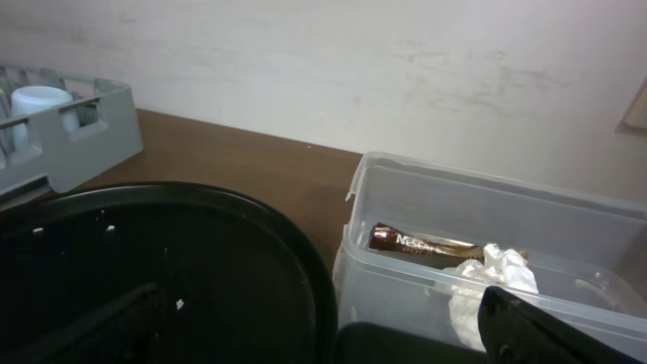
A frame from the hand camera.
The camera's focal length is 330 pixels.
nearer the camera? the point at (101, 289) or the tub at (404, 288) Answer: tub at (404, 288)
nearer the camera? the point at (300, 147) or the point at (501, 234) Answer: point at (501, 234)
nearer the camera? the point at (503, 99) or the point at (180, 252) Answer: point at (180, 252)
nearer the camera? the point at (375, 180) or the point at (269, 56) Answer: point at (375, 180)
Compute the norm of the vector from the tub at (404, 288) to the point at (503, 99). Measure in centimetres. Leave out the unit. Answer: 45.0
